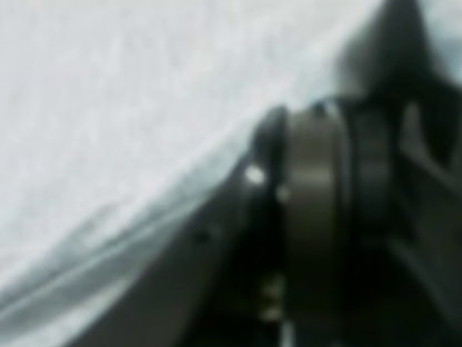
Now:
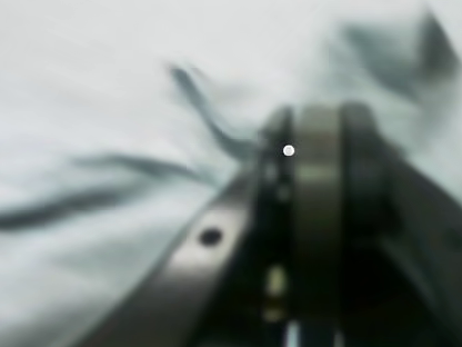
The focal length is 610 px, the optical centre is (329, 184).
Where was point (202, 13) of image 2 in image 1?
out of view
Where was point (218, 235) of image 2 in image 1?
on the gripper
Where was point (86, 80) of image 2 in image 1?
out of view
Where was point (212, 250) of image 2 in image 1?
on the gripper
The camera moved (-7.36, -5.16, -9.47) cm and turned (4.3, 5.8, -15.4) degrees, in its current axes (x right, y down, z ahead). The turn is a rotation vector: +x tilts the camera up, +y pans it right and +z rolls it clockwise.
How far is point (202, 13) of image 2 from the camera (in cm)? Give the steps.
Match in image 1: out of view, so can't triangulate
Depth by eye ≈ 34.5 cm
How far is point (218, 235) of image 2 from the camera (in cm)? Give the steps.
Match in image 1: it moves with the camera, so can't triangulate
Depth by eye ≈ 8.7 cm
